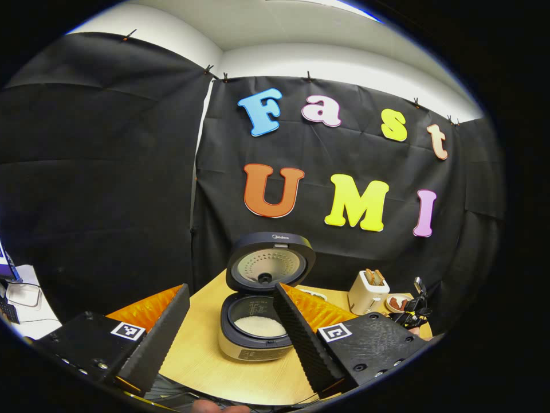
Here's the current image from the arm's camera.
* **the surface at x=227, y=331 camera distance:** 31 centimetres
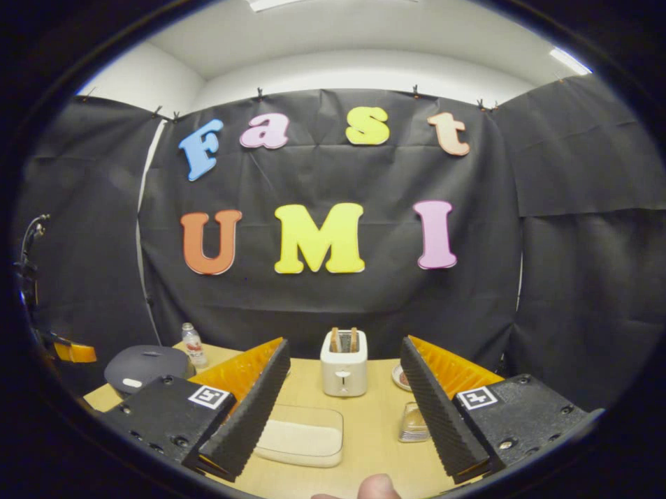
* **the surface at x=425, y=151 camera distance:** 90 centimetres
